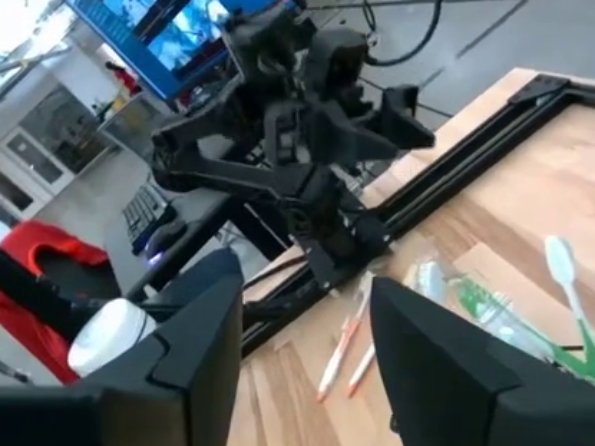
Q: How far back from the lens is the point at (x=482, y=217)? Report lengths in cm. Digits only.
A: 60.8
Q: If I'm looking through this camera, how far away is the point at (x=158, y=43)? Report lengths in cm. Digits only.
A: 122.2
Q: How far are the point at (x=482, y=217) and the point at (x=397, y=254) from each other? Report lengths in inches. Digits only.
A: 4.7
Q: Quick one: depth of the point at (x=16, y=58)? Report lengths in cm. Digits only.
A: 431.0
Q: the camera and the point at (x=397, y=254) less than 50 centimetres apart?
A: No
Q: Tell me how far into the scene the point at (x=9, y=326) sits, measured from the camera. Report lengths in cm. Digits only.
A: 124.8
